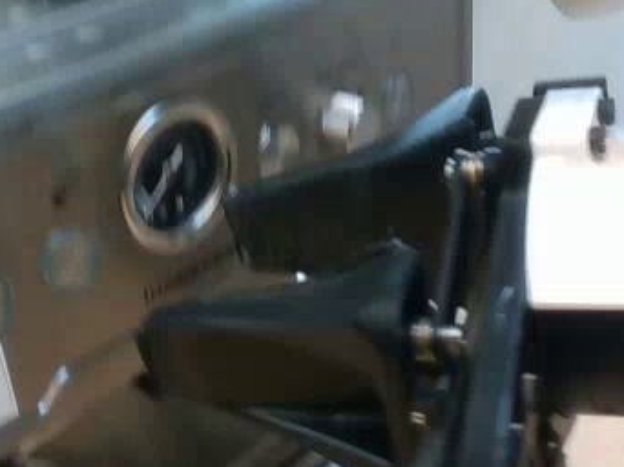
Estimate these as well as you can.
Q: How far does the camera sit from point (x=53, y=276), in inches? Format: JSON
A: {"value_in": 12}
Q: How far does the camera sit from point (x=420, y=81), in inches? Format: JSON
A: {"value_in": 16}
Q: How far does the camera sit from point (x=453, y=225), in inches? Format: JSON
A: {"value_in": 9}
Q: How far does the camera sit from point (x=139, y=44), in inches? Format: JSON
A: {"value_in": 13}
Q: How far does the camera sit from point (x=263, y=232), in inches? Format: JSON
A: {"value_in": 11}
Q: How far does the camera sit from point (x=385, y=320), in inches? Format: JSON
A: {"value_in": 9}
